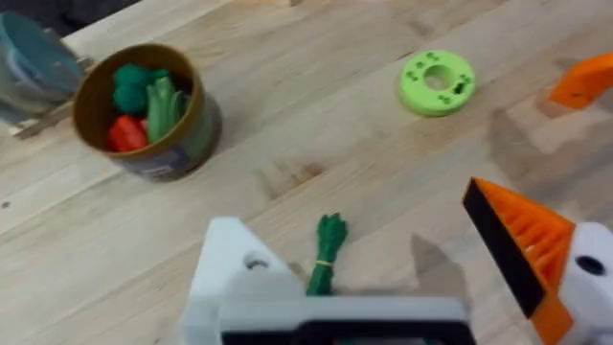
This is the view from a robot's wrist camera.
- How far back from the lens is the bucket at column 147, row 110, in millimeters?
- 393mm.
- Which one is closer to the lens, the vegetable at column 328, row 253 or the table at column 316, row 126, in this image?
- The vegetable.
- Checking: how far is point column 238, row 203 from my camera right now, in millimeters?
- 421mm.
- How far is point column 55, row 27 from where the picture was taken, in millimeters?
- 1788mm.
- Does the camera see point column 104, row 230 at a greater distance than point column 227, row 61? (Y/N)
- N.
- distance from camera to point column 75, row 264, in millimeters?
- 414mm.
